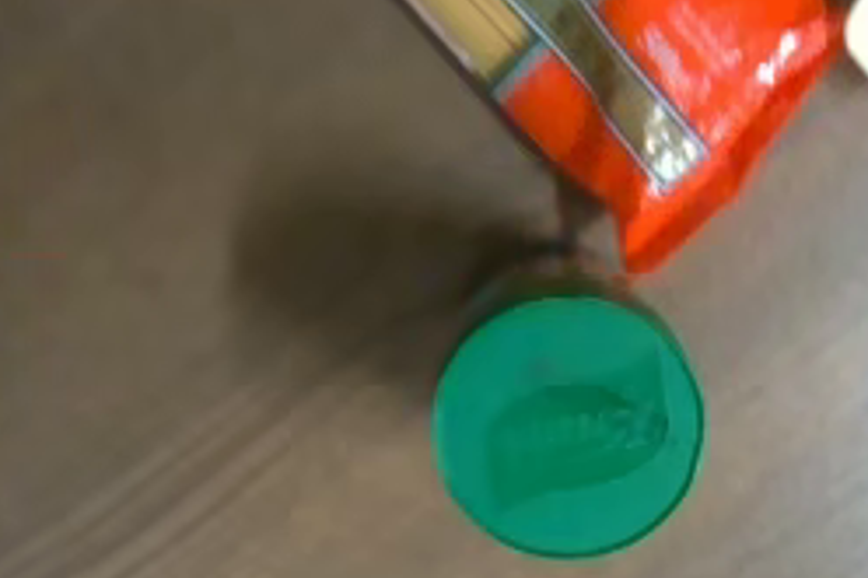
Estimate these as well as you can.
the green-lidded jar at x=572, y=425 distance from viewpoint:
11 in
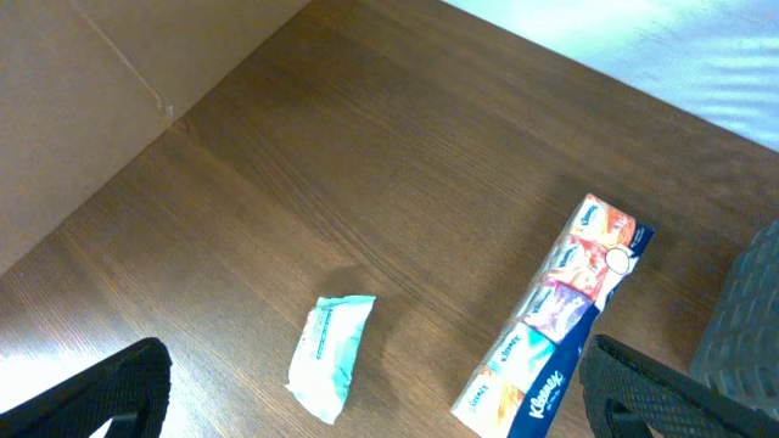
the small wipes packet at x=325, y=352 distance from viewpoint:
15 in
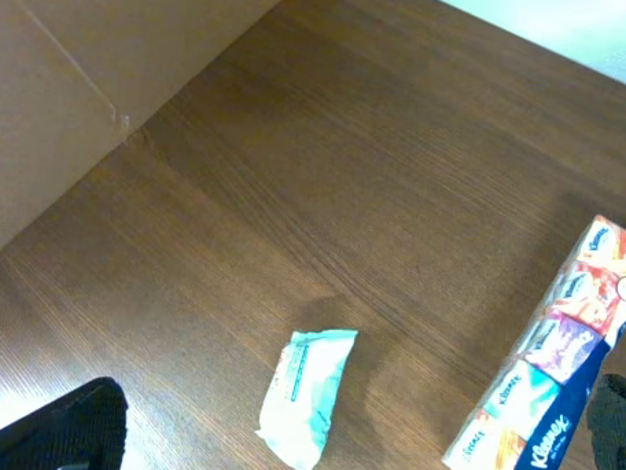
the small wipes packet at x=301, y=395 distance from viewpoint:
15 in
